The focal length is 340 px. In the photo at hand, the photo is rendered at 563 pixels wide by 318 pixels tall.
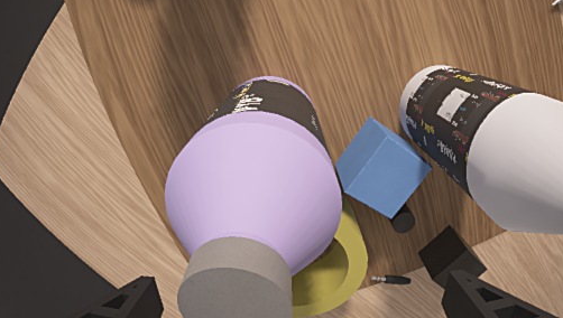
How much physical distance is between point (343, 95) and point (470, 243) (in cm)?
18.9

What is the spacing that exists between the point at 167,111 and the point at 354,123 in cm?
13.7

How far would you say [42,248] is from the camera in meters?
1.148

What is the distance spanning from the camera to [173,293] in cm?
30.9

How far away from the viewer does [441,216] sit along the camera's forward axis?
26.9 cm

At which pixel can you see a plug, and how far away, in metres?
(393, 279), 0.286 metres

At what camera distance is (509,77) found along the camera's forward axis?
22.3 cm

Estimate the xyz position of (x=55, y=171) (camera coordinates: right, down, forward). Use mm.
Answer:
(-205, 14, 264)

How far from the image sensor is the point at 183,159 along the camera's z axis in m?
0.119

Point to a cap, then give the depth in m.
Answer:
(403, 220), 0.241 m

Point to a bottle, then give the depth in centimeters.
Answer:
(255, 199), 10.0 centimeters

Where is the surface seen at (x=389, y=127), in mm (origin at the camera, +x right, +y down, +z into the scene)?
(79, -23, 241)

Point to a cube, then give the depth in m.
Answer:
[450, 256], 0.247 m

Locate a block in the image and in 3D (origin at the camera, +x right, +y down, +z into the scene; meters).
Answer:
[380, 168], at (0.060, 0.006, 0.202)

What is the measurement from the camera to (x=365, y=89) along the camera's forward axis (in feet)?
0.759

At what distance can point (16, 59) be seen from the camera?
873 millimetres

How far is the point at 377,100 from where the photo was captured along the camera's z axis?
23.4 cm
